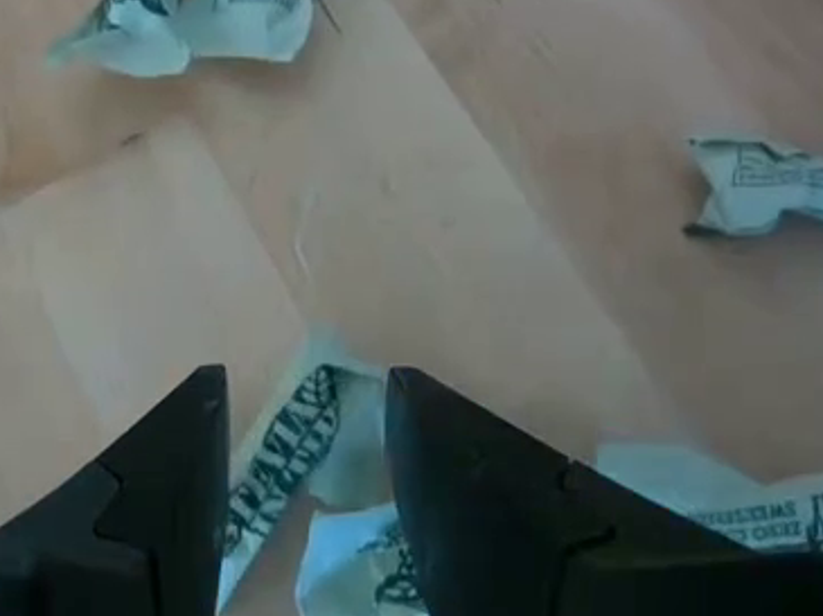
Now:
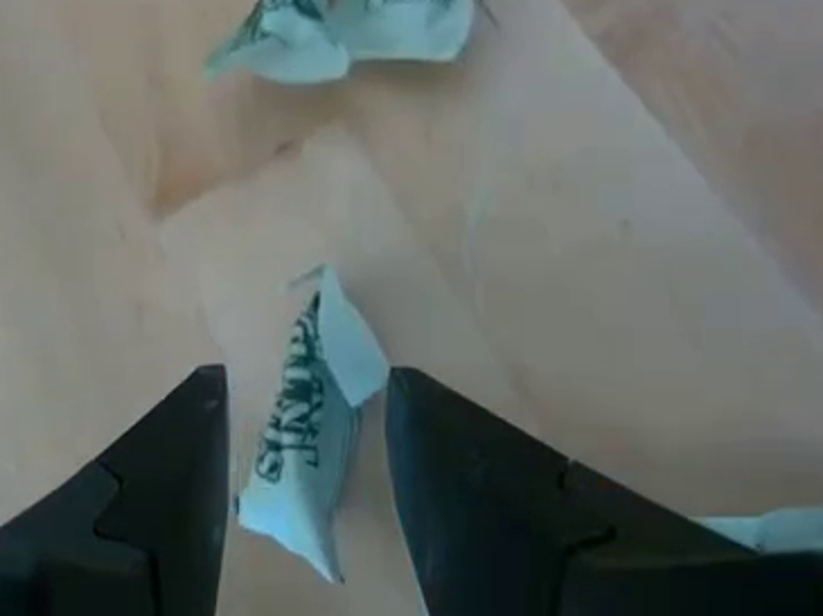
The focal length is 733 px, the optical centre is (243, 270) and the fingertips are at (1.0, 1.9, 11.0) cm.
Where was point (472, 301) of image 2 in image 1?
[304, 291]
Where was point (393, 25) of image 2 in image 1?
[236, 25]
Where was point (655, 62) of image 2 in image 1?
[477, 73]
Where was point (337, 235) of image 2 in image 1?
[180, 227]
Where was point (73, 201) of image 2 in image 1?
out of view
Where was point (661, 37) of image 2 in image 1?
[484, 50]
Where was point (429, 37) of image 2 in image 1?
[269, 38]
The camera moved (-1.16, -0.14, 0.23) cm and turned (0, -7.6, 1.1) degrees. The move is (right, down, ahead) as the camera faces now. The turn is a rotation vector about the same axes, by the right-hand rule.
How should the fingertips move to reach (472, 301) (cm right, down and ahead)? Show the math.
In image 1: (304, 291)
Lens distortion: small
Corrected for the turn = (304, 291) rotated by (0, 7.6, -1.1) degrees = (404, 289)
Shift in x = 404 - 472 = -68 px
Pixels from centre = 404 - 243 = 161 px
Depth = (focal length * move right - pixels from centre * move ahead) / shift = (733 * (-1.16) - 161 * 0.23) / (-68) = (-850.28 - 37.03) / (-68) = -887.31 / (-68) = 13.0 cm
Right of the camera = (x - centre x) * depth / focal length = (472 - 243) * 13.0 / 733 = 4.1 cm
Down from the camera = (y - centre y) * depth / focal length = (301 - 270) * 13.0 / 733 = 0.5 cm
Offset = (right, down, depth) - fingertips = (4.1, 0.5, 13.0) - (1.0, 1.9, 11.0) = (3.1, -1.4, 2.0) cm
Between the fingers? no
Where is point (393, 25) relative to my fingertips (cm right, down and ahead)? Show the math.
In image 1: (236, 25)
Lens distortion: small
Corrected for the turn = (236, 25) rotated by (0, 7.6, -1.1) degrees = (329, 22)
Shift in x = 329 - 393 = -64 px
Pixels from centre = 329 - 243 = 86 px
Depth = (focal length * move right - pixels from centre * move ahead) / shift = (733 * (-1.16) - 86 * 0.23) / (-64) = (-850.28 - 19.78) / (-64) = -870.06 / (-64) = 13.6 cm
Right of the camera = (x - centre x) * depth / focal length = (393 - 243) * 13.6 / 733 = 2.8 cm
Down from the camera = (y - centre y) * depth / focal length = (25 - 270) * 13.6 / 733 = -4.5 cm
Offset = (right, down, depth) - fingertips = (2.8, -4.5, 13.6) - (1.0, 1.9, 11.0) = (1.8, -6.4, 2.6) cm
Between the fingers? no
